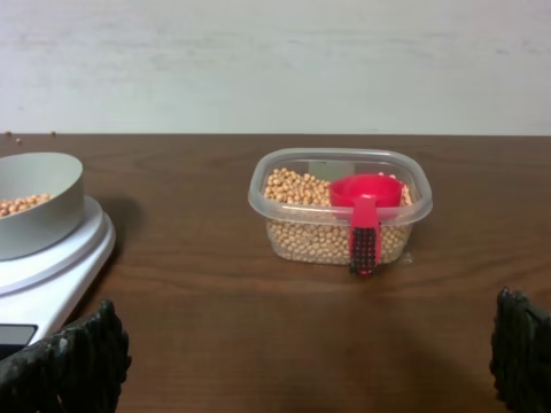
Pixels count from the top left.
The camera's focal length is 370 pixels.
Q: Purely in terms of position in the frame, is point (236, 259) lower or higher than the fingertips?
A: Higher.
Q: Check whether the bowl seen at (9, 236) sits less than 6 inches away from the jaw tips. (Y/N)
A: N.
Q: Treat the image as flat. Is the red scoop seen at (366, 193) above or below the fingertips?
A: Above.
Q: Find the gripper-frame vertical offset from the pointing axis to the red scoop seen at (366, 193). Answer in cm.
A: Down 6.3 centimetres.
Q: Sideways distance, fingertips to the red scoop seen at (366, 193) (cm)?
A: Right 6.0 centimetres.
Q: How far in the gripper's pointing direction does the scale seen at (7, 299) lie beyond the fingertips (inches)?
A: Approx. 6.1 inches.
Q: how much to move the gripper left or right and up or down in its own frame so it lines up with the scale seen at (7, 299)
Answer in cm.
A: Left 22.7 centimetres, down 11.4 centimetres.
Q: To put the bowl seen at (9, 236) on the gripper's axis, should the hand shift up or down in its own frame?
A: Down.
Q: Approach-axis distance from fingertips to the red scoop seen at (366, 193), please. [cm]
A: Approx. 24.8 centimetres.
